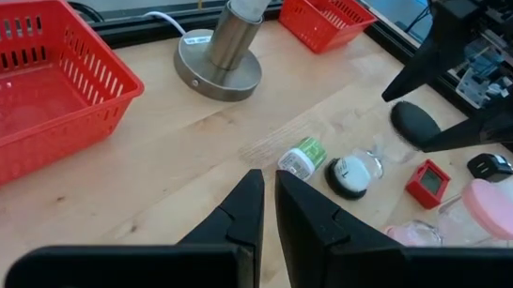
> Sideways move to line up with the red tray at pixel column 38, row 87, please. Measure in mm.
left 170 mm
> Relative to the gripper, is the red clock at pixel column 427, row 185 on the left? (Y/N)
N
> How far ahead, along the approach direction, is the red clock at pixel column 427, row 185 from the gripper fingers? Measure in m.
approximately 0.205 m
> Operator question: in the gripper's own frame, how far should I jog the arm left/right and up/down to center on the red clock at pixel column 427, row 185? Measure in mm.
right 202 mm, down 124 mm
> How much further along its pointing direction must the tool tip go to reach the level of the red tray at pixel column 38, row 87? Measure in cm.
approximately 13.7 cm
